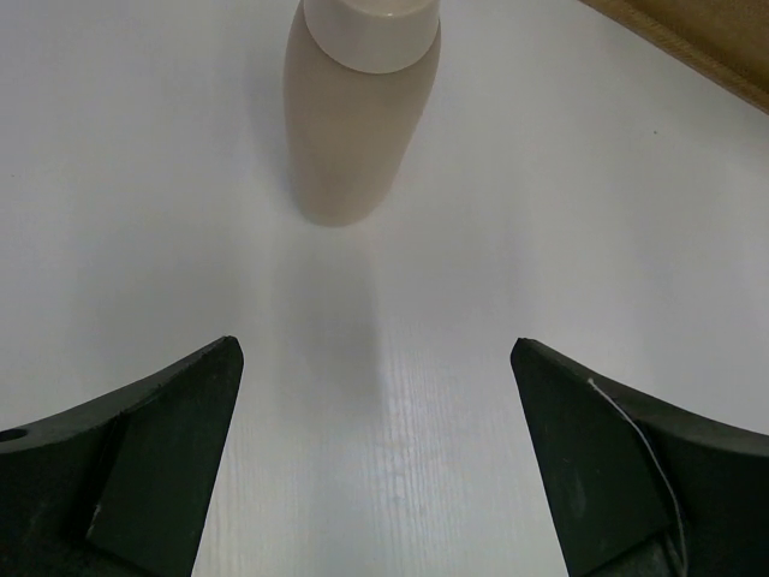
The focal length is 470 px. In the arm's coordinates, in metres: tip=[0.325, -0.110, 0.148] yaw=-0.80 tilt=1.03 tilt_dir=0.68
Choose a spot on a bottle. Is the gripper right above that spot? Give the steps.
Bottle: pixel (362, 57)
Going straight down, the gripper lands at: (346, 360)
Offset right in the picture: about -0.010 m, after correcting for the viewing angle (in raw pixels, the point is right of the landing spot)
Offset up in the picture: about 0.093 m
Picture right, in the arm's axes = (cos(yaw), sin(yaw)) = (cos(-0.80), sin(-0.80)) = (0.697, -0.717)
Picture up, in the arm's axes = (-sin(yaw), cos(yaw)) = (0.717, 0.697)
Move = offset right * picture right + offset up * picture up = -0.010 * (0.697, -0.717) + 0.093 * (0.717, 0.697) = (0.060, 0.072) m
Goal = tip + move = (0.325, -0.110) + (0.060, 0.072) = (0.385, -0.038) m
Length of the move = sqrt(0.060^2 + 0.072^2) = 0.094 m
Lined up (within 0.02 m)? 0.094 >= 0.02, so no
